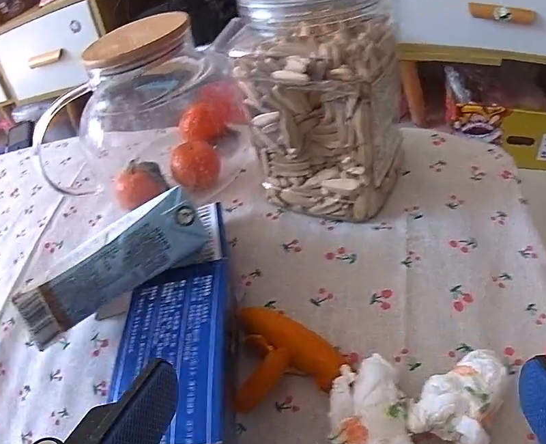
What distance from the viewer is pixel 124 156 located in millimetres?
297

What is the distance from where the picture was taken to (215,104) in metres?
0.295

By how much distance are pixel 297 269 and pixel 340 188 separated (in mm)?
58

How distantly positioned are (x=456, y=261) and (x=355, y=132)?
10.1cm

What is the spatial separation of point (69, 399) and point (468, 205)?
0.297m

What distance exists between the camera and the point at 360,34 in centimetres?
20.6

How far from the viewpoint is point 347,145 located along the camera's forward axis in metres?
0.249

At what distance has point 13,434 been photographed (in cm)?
21.6

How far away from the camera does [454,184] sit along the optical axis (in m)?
0.284

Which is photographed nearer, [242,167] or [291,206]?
[291,206]

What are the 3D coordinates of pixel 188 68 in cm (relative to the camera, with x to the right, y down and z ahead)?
(-6.3, -10.8, 28.3)

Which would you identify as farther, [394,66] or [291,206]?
[291,206]

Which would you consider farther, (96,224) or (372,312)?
(96,224)

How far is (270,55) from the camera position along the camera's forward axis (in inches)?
8.65

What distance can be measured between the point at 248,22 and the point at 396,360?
0.199m

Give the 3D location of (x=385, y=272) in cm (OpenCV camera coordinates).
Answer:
(6.7, 3.0, 24.5)

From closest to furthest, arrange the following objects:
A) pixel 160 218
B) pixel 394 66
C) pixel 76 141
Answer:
pixel 160 218
pixel 394 66
pixel 76 141

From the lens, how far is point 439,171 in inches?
11.68

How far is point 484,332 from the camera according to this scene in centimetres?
20.7

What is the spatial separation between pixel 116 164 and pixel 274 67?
0.148 metres

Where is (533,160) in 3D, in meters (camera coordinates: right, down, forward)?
(0.496, -0.128, 0.697)

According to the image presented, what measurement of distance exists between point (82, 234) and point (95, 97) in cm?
11.3

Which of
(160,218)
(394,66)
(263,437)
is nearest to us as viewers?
(263,437)
